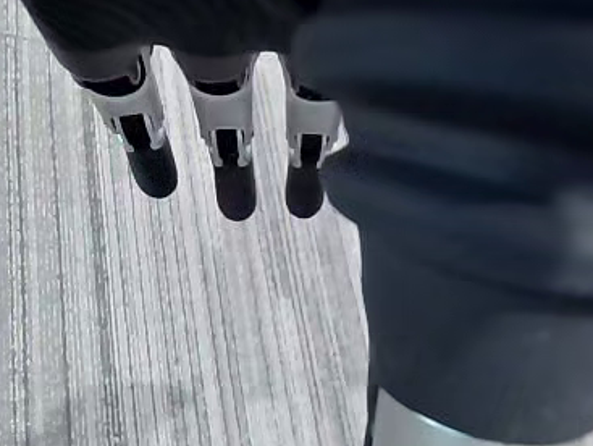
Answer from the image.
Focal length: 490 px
Check: the spot at (490, 7) nearer than 60 mm to camera?
yes

Work out how far the spot at (312, 372) is from the camera's viewpoint. In millimetres, please. Use a full sentence.
From the lens, the spot at (312, 372) is about 440 mm away.

Measure the straight-line distance from the spot at (312, 372) to the spot at (68, 236). In millimetres, please. Use a full sentence.
Going straight from the spot at (312, 372) to the spot at (68, 236) covers 238 mm.

Depth-wise, how much farther is the spot at (73, 265) than the spot at (445, 399) in millimetres? Use a full sentence.
From the camera, the spot at (73, 265) is more distant than the spot at (445, 399) by 350 mm.

What depth does the camera see the spot at (115, 270) at in millimetres? Use a full sentence.
The distance between the camera and the spot at (115, 270) comes out to 417 mm.

If you measured straight from the spot at (437, 393) to the spot at (73, 265) with a ruler, what would you get in millimetres? Use a full sentence.
The distance of the spot at (437, 393) from the spot at (73, 265) is about 402 mm.

For this image, is the spot at (68, 236) less than 760 mm away from the camera?
yes

